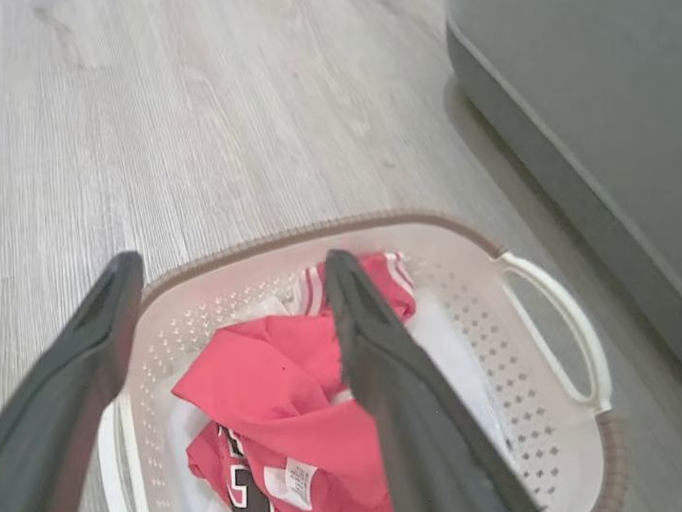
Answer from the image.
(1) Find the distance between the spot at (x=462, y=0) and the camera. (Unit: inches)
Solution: It's roughly 21.1 inches from the lens.
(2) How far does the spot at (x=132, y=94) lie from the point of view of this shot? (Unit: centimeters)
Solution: 58.1 centimeters.
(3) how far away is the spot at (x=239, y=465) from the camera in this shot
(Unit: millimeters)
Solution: It's 319 millimeters away.
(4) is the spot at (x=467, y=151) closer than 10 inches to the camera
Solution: No
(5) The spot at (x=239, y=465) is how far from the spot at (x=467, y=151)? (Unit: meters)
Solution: Estimated: 0.478 meters.
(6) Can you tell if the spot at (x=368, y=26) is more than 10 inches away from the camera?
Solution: Yes
